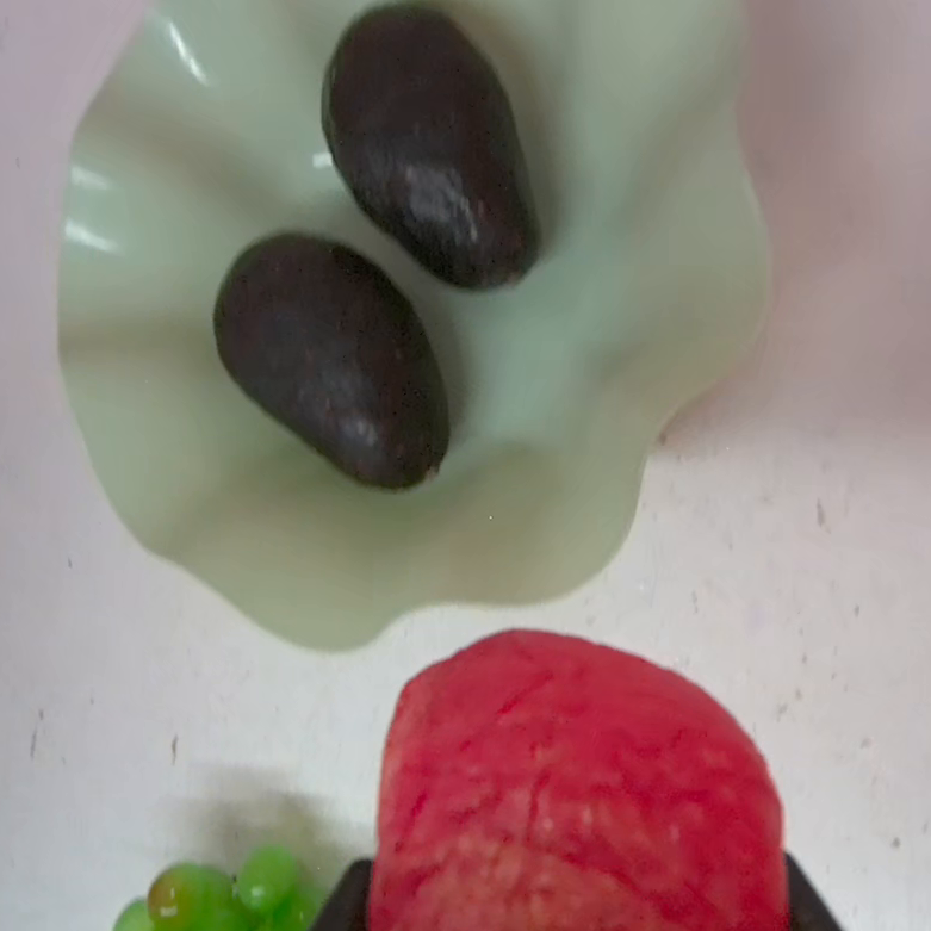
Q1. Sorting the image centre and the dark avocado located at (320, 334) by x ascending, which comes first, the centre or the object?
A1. the object

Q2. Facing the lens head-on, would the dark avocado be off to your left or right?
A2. right

